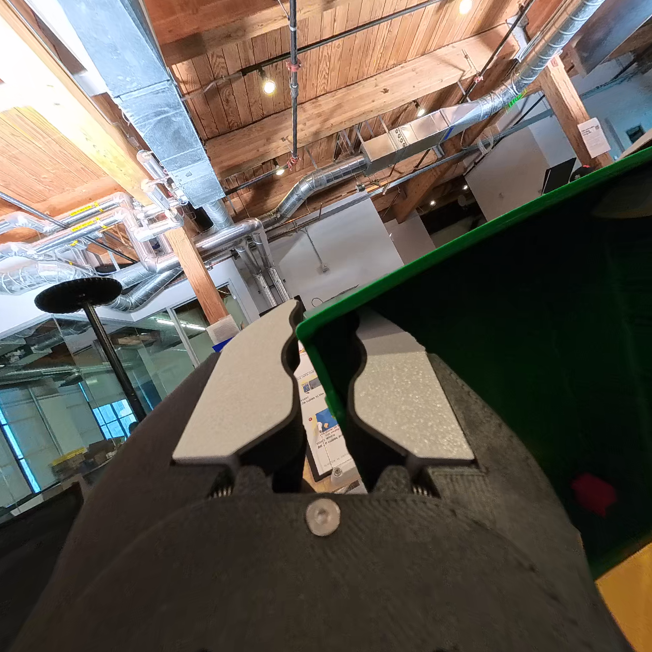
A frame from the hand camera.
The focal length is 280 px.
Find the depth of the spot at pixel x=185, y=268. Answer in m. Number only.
2.8

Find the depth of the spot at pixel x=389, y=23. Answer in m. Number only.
2.7

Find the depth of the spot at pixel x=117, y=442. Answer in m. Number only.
4.5

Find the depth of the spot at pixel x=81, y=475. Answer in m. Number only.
4.6

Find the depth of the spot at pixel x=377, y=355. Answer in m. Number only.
0.1

